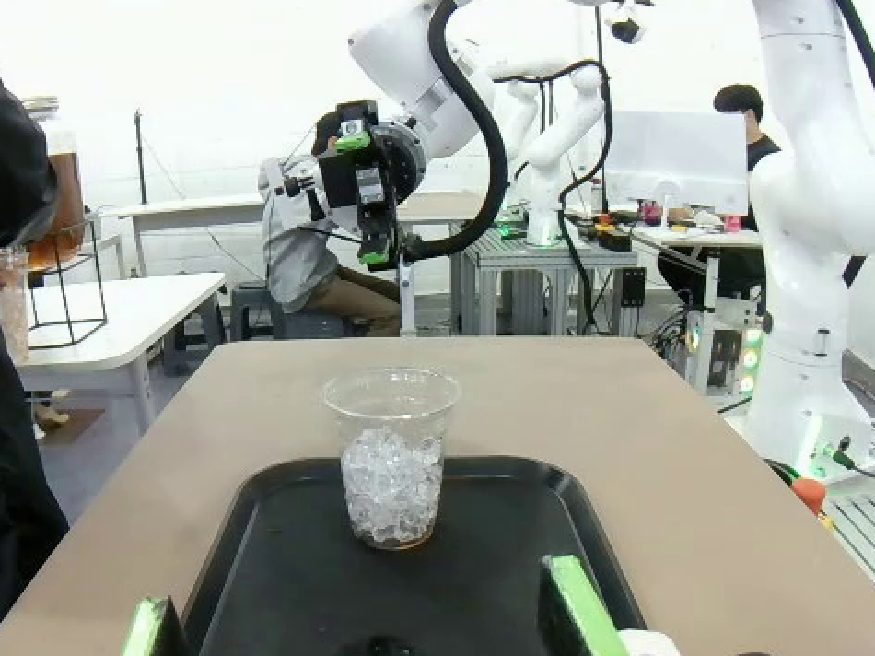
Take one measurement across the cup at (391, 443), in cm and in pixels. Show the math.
Physical size ≈ 12.6 cm
Opposite edges: (391, 369), (391, 550)
Apparent size = 550 − 369 = 181 px
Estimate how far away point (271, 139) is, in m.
3.81
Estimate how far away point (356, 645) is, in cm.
36.3
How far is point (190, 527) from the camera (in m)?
0.49
